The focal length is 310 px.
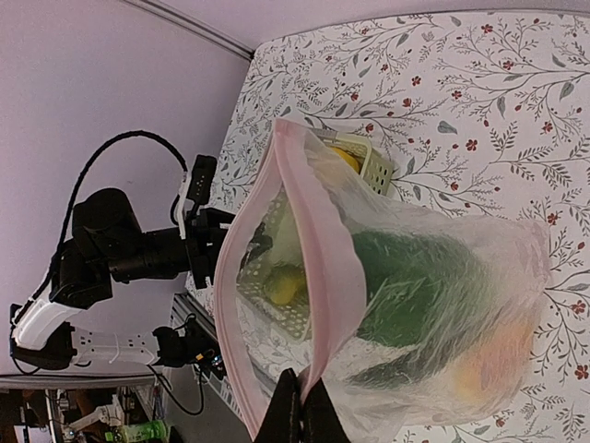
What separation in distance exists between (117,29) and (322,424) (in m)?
0.840

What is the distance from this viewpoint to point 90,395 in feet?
3.754

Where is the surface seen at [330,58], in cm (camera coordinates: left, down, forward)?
(-6.7, -32.0, 56.7)

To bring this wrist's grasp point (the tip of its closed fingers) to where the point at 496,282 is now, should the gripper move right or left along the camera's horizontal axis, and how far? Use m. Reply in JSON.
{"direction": "right", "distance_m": 0.204}

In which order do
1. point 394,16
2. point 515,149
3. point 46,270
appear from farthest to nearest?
point 46,270, point 394,16, point 515,149

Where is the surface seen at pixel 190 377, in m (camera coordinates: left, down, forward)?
(0.288, 0.426, 0.748)

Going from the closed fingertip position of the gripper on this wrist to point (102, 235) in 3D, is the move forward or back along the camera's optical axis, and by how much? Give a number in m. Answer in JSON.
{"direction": "forward", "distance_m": 0.181}

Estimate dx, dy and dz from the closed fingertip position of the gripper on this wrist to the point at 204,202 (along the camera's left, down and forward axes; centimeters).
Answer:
(10.5, -7.2, 25.0)

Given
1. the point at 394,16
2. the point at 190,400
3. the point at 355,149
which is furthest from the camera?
the point at 190,400

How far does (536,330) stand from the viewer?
0.887 feet

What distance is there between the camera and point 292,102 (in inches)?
24.60

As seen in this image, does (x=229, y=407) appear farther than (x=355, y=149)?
Yes

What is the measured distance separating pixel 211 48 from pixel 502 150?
75.6 centimetres

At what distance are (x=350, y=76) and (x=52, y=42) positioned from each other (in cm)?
66.4

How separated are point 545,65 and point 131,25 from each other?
83.9 cm

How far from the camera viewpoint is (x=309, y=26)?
61.7 centimetres

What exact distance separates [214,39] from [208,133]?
0.266 metres

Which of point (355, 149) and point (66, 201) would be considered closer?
point (355, 149)

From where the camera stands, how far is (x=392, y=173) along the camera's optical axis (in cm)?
44.1

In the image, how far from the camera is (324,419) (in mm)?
64

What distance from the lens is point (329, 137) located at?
1.408 ft

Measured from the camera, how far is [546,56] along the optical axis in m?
0.286

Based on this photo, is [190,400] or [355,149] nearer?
[355,149]

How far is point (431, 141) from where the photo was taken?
40.2 centimetres

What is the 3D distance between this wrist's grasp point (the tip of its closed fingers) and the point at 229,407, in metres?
0.662

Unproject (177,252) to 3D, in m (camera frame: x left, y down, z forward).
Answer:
(0.139, 0.038, 0.348)

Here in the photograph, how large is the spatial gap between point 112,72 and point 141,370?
33.27 inches
